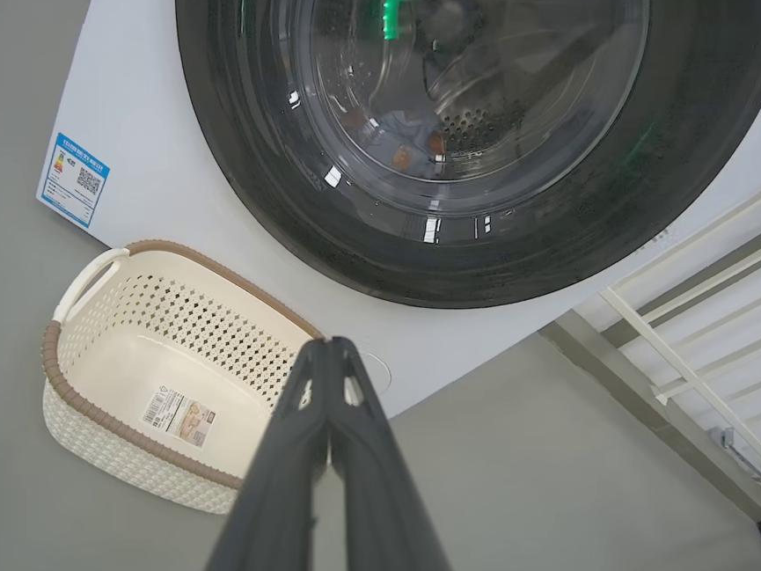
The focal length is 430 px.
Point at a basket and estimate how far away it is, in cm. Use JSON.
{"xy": [171, 342], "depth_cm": 54.7}
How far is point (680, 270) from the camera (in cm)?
132.7
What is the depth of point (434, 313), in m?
0.522
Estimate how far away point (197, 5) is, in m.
0.347
